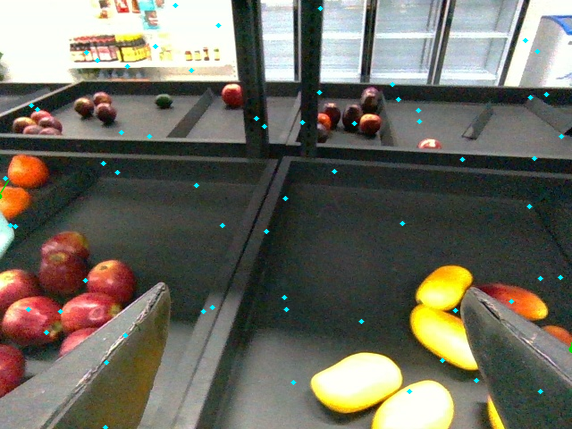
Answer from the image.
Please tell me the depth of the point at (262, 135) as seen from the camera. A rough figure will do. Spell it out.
Eighty-seven centimetres
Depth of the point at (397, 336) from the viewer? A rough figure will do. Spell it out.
Fifty-five centimetres
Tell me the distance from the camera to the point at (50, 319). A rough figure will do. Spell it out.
Fifty-three centimetres
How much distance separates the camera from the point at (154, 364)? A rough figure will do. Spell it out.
Nine centimetres
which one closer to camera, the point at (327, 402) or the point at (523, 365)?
The point at (523, 365)
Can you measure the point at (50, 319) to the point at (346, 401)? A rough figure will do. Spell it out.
Forty-four centimetres
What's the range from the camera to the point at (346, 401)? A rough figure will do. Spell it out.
Forty-three centimetres
